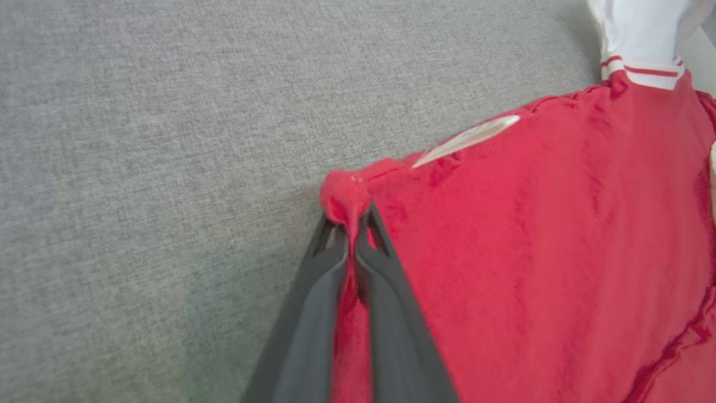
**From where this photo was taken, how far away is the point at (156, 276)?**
3.9 in

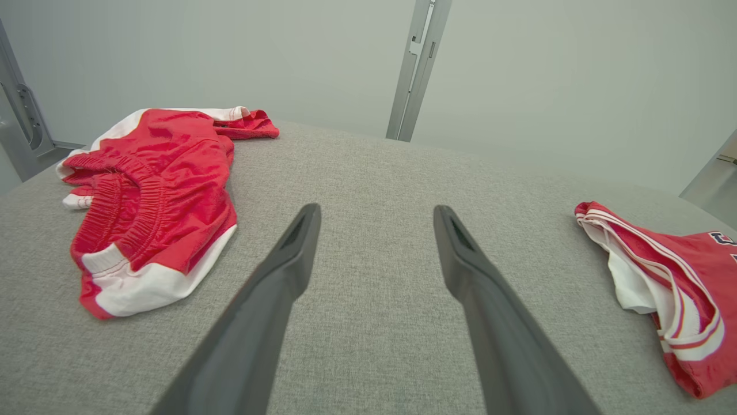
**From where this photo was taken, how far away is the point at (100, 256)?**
6.5 in

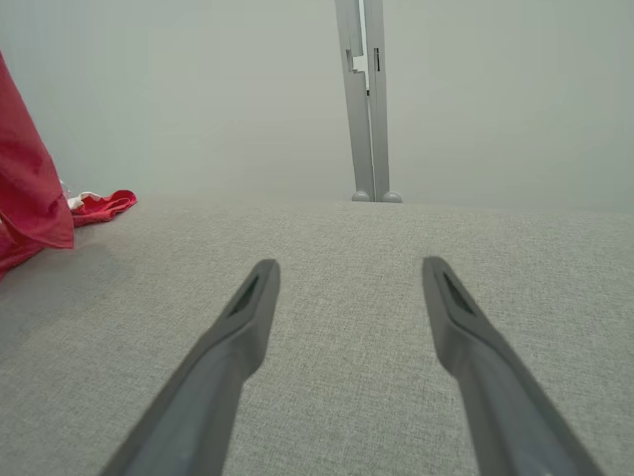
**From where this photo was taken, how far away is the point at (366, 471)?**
6.4 in

